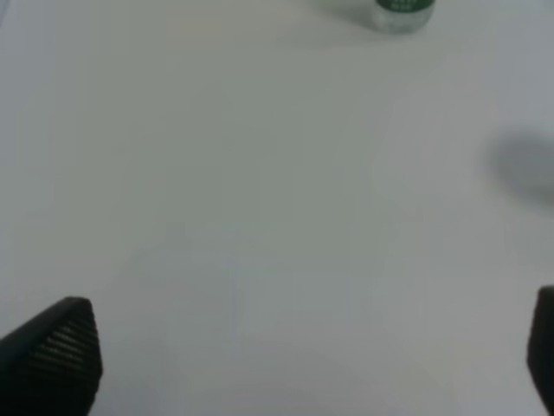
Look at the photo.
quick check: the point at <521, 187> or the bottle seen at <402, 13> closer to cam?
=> point at <521, 187>
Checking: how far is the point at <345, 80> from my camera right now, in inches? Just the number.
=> 19
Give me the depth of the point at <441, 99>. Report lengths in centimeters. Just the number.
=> 45
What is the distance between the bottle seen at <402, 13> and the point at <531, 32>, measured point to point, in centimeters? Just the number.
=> 13
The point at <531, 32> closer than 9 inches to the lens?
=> No
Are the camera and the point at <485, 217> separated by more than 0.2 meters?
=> Yes
